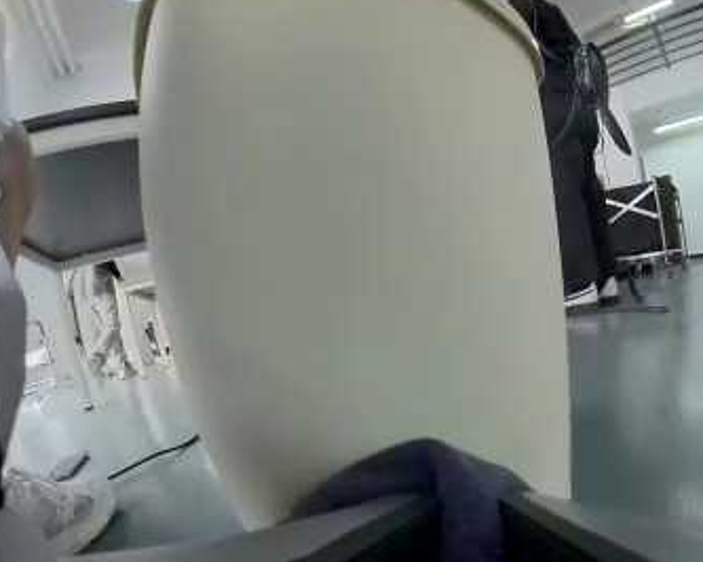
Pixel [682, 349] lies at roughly 40.1 centimetres from the camera.
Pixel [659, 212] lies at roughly 158.8 centimetres from the camera.
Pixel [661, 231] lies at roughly 158.5 centimetres from the camera.
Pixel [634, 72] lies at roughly 304.7 centimetres from the camera.
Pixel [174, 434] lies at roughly 70.0 centimetres from the camera.
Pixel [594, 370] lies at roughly 46.2 centimetres from the camera.
